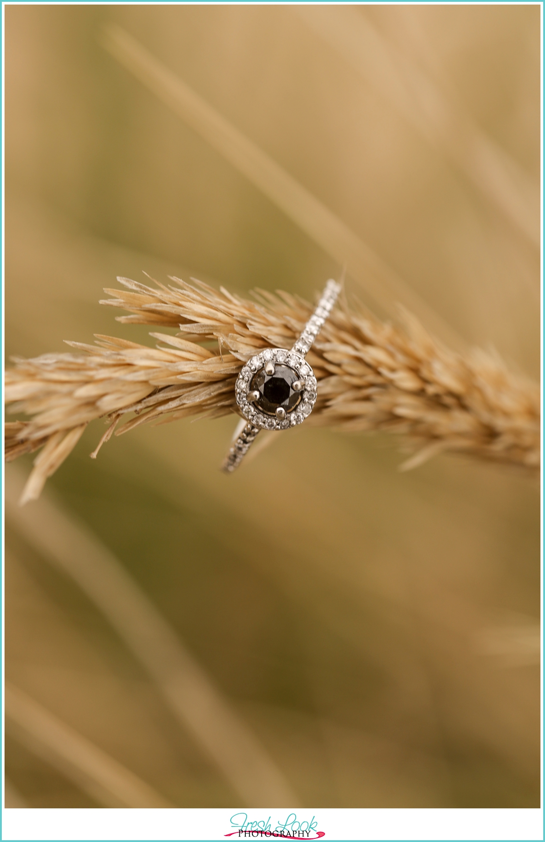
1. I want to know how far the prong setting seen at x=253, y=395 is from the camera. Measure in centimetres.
5.1
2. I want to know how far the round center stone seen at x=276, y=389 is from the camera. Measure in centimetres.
5.1
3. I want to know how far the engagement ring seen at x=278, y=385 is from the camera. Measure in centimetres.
5.1
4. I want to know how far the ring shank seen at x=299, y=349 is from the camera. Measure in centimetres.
5.2
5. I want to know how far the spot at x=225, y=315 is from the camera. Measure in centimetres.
4.9
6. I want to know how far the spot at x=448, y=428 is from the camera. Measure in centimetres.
5.9
